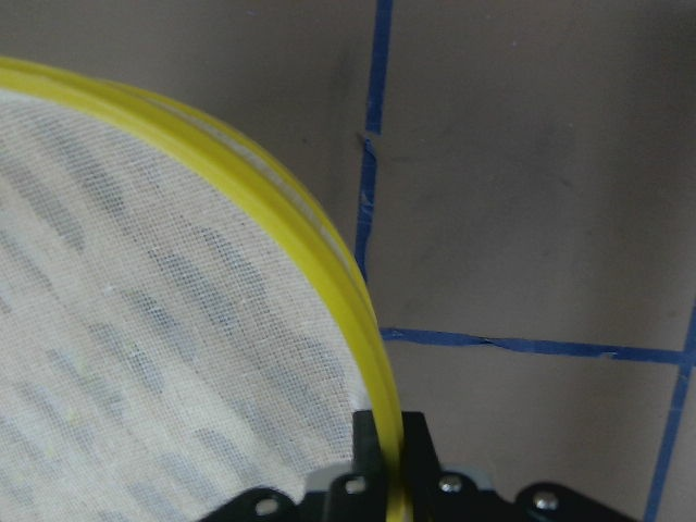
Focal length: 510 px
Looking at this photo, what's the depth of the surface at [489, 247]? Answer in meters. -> 0.337 meters
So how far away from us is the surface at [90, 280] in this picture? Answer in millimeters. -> 166 millimeters
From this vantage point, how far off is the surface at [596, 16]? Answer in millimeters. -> 308 millimeters
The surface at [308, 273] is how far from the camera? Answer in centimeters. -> 12.8 centimeters
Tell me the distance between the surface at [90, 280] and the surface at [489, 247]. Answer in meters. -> 0.247 meters
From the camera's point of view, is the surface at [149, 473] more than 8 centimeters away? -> yep
